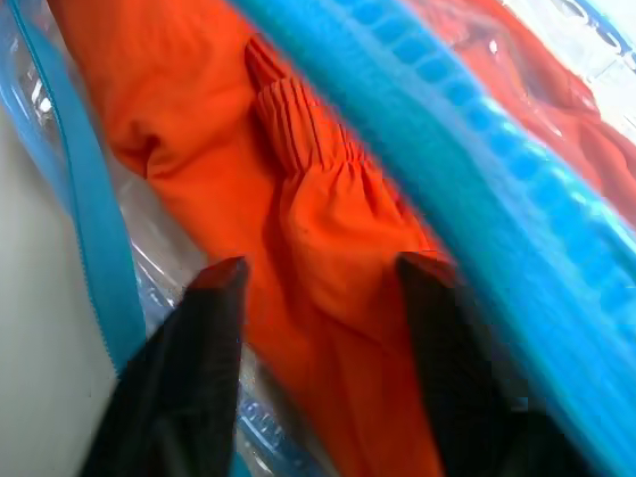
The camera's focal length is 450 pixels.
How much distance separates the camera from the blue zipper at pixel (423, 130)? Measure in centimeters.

6.2 cm

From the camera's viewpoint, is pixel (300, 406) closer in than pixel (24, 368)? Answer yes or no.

Yes

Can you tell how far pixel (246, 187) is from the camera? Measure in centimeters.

11.0 cm

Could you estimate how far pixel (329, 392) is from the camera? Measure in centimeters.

9.6 cm

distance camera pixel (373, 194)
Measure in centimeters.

10.7 cm

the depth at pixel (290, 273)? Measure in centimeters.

10.4 cm

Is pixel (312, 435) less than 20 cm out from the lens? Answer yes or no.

Yes

